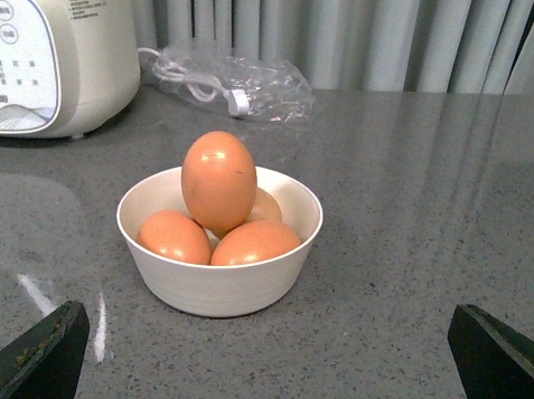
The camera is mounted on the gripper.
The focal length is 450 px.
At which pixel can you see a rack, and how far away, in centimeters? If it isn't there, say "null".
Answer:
null
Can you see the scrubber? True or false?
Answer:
False
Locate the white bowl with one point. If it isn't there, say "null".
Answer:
(218, 283)
